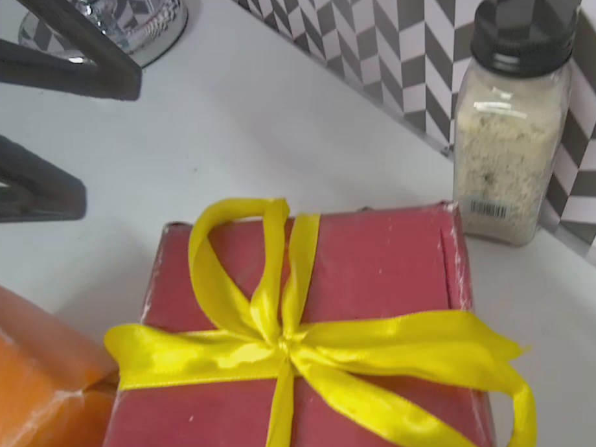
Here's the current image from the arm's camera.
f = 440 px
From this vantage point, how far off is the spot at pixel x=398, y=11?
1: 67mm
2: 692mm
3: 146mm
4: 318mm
4
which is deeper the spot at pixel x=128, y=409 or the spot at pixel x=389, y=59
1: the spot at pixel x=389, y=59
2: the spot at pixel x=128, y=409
1
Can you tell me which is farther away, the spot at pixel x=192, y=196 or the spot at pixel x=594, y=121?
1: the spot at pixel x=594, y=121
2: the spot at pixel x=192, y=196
2
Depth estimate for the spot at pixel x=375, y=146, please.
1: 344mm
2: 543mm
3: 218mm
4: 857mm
1
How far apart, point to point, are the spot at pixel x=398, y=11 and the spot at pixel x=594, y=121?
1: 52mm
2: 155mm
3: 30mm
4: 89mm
2
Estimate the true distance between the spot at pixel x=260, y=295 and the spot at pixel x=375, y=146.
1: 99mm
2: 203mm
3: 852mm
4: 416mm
2
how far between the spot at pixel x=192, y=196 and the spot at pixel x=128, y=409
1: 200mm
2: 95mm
1
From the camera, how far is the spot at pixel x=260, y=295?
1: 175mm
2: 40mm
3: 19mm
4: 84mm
1
